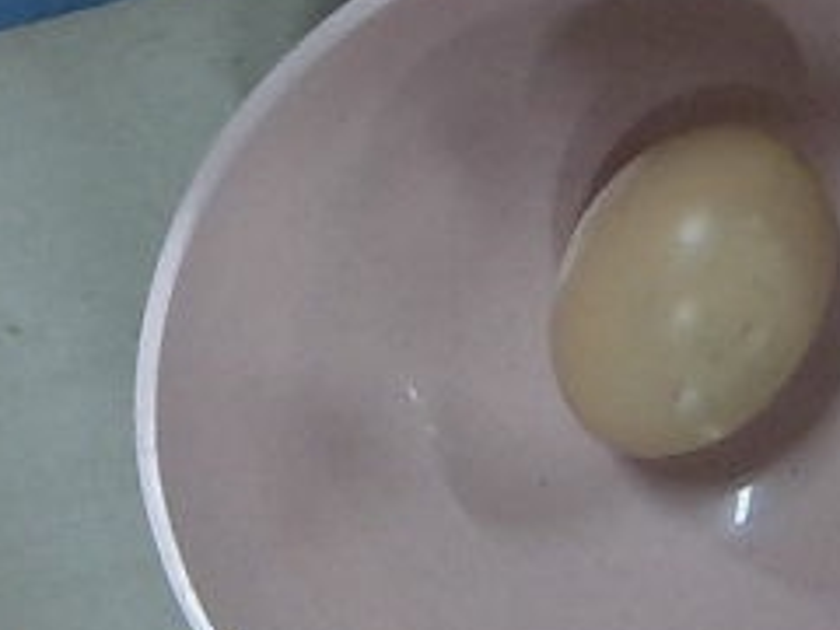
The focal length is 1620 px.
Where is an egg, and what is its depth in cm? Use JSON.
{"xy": [705, 257], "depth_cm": 24.0}
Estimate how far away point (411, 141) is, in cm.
25.3
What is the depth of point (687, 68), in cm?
25.6
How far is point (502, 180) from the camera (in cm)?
26.1
